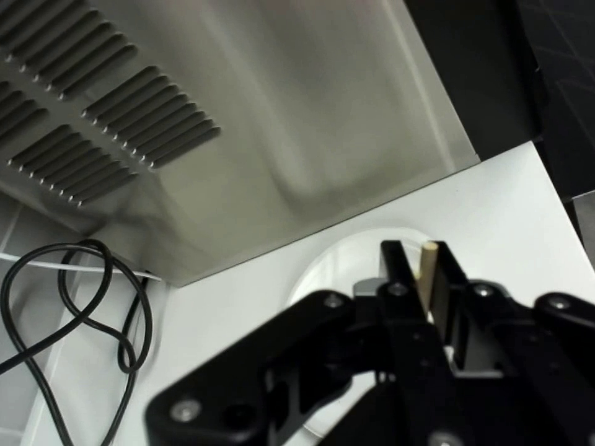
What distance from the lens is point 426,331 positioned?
99 millimetres

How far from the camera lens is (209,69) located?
0.398 metres

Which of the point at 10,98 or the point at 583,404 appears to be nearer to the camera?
the point at 583,404

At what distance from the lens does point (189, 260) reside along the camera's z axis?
2.093 ft

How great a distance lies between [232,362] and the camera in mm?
98

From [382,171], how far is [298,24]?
19.7cm

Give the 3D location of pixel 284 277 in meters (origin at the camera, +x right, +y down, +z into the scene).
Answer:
(-0.016, 0.070, 0.582)

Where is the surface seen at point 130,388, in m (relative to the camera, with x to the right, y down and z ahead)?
(-0.221, 0.221, 0.621)

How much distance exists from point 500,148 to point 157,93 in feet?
1.166

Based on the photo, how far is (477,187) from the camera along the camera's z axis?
487 millimetres

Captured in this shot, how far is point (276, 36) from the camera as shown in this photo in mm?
375

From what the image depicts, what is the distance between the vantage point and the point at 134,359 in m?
0.624

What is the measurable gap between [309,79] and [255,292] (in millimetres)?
300

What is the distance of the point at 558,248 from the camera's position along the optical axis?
405 mm

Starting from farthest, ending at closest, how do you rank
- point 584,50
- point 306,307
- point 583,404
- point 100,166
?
point 584,50 → point 100,166 → point 306,307 → point 583,404

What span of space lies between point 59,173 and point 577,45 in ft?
5.848

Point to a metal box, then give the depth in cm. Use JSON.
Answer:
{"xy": [302, 74], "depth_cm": 40.3}

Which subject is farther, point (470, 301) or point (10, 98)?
point (10, 98)
